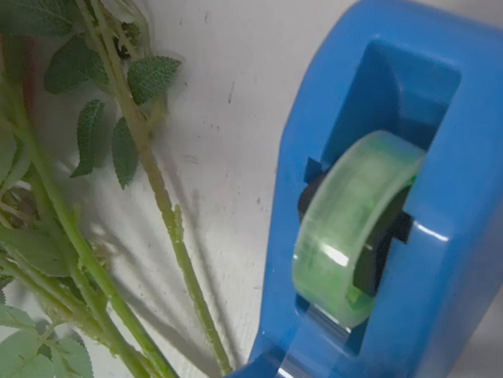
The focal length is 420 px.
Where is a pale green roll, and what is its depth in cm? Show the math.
Location: (378, 166)
Opposite edges: (321, 309), (383, 131)
Apparent span = √((383 − 321)² + (309 − 131)²) = 188 px
Physical span ≈ 3.9 cm
Distance = focal length × physical span / apparent span = 420 × 3.9 / 188 = 8.7 cm
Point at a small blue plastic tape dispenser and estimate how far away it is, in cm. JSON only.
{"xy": [341, 352], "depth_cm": 9.7}
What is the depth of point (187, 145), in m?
0.181
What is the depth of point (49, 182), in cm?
20.0
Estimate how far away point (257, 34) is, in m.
0.167
